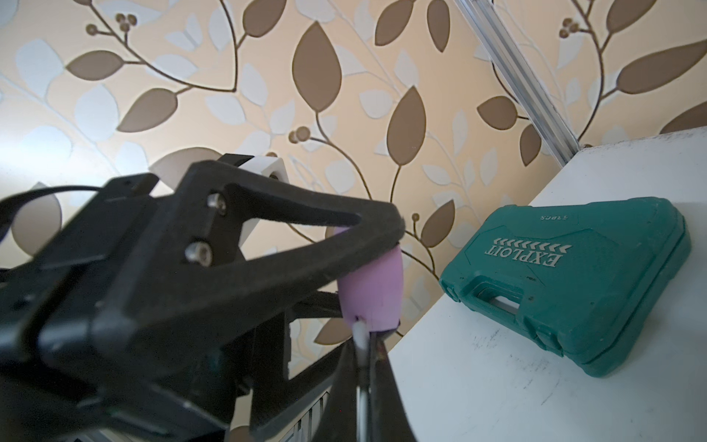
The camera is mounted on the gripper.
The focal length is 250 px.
[request] State how much farther from the camera the point at (199, 109) is than the point at (574, 341).
[reply] Estimated 8.6 inches.
[request] I'd like the distance from the camera to the point at (339, 101).
[reply] The point at (339, 101) sits about 19.2 inches away.
[request] Compute the norm of the vector from the point at (187, 21) to the point at (199, 109).
[reply] ~5.4 inches
[request] Please tell me the depth of the point at (207, 60) as seen from the camera.
[reply] It's 17.4 inches away.
[request] What depth would a depth sensor at the camera report for the point at (547, 66)?
[reply] I'd estimate 19.8 inches.
